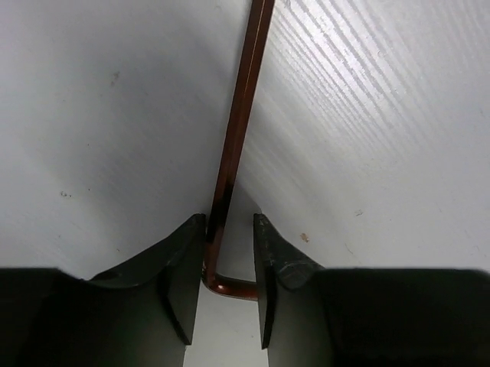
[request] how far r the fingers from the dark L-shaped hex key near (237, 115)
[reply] About 5.3 cm.
